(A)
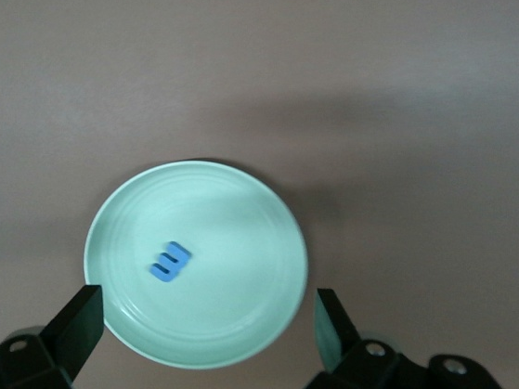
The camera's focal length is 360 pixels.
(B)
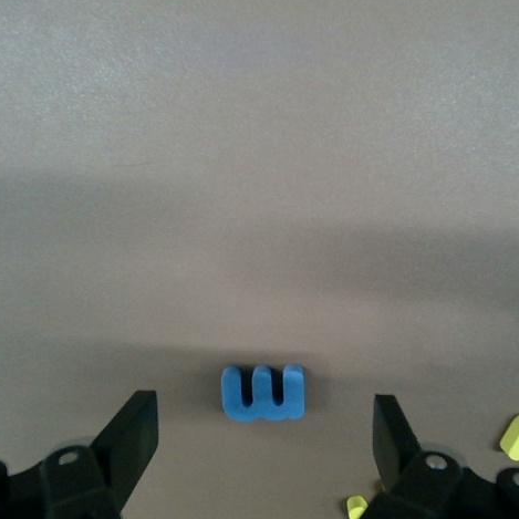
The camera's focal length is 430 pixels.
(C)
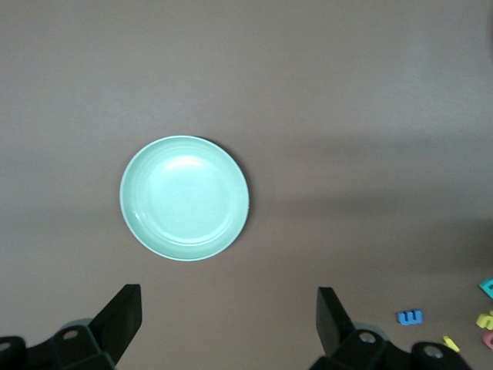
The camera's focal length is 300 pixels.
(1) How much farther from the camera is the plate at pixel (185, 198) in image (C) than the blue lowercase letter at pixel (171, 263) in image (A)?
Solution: 0.144 m.
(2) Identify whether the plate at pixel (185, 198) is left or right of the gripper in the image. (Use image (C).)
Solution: Left.
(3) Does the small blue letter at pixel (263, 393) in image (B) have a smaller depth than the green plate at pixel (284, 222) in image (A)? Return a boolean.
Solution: True
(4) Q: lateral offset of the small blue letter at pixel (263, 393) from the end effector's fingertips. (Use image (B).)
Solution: Left by 0.003 m.
